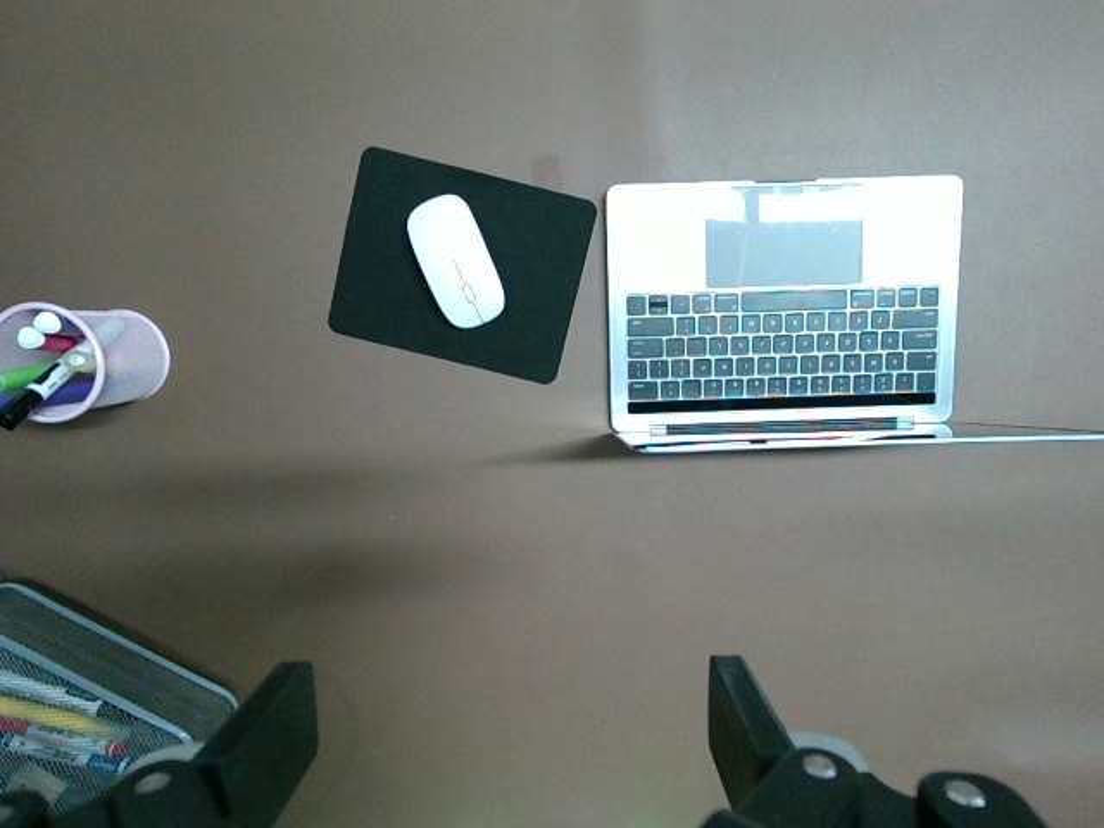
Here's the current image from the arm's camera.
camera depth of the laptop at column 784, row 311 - 57.6 centimeters
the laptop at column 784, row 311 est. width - 30.1 centimeters
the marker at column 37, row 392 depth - 48.9 centimeters
